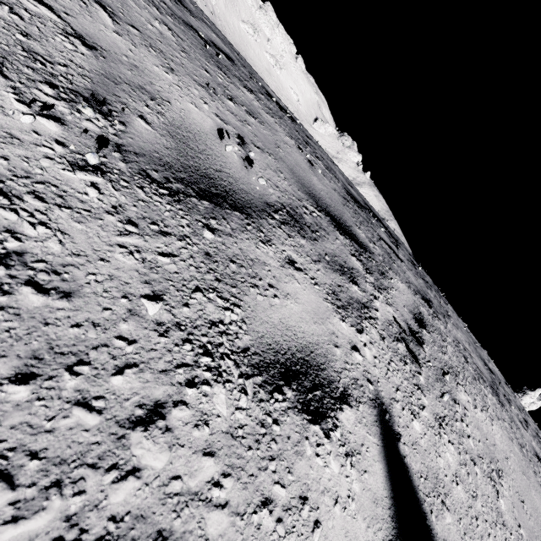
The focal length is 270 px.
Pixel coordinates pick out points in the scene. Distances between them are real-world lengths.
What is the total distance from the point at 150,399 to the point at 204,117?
6.19 ft

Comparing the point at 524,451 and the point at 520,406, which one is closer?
the point at 524,451

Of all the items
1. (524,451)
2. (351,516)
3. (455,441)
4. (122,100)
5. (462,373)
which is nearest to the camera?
(351,516)

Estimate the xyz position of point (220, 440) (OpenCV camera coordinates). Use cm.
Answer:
(-17, 56, 89)

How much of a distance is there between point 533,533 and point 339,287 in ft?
9.03

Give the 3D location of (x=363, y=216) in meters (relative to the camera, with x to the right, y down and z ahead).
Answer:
(1.50, -0.87, 4.39)

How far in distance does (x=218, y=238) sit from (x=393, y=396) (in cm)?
155

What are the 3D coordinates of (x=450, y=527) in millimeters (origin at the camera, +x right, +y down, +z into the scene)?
(1015, 1454, 1528)

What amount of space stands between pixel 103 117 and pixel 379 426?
216 cm

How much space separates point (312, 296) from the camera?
5.73 ft

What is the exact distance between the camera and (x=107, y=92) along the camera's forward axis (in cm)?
138

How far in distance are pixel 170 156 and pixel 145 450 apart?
1.34 metres

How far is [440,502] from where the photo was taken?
1589 millimetres

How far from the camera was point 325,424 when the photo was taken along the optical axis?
125 centimetres

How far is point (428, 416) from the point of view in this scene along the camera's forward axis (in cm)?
203

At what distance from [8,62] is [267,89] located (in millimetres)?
4527

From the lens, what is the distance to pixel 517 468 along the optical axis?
2896 mm

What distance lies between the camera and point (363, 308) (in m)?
2.18

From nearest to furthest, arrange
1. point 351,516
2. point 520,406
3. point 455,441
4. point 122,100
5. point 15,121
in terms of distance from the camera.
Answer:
point 15,121
point 351,516
point 122,100
point 455,441
point 520,406

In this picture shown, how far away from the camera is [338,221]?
2906mm

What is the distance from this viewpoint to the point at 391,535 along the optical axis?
1.20 m

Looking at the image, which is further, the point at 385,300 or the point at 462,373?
the point at 462,373

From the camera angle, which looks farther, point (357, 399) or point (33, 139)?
point (357, 399)
